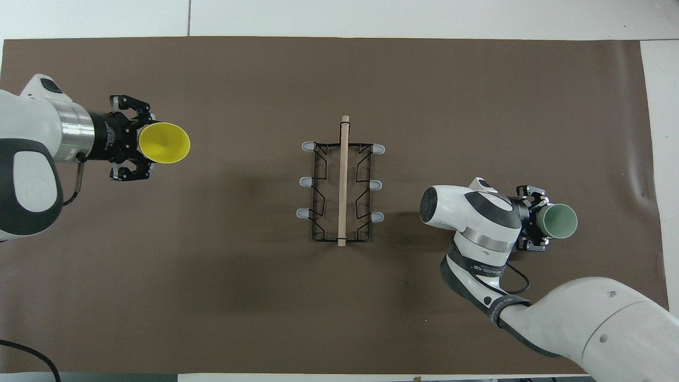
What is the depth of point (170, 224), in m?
0.84
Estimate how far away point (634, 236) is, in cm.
84.5
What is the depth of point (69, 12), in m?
0.92
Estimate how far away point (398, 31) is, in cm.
90.7
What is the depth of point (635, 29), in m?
0.91
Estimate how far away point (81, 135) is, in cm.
49.0
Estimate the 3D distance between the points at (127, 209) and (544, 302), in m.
0.85
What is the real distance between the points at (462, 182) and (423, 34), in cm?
38.1
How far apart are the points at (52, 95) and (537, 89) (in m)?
0.96
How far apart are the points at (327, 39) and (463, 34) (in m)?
0.34
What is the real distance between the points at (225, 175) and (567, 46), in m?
0.89
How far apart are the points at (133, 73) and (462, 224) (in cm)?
83.6
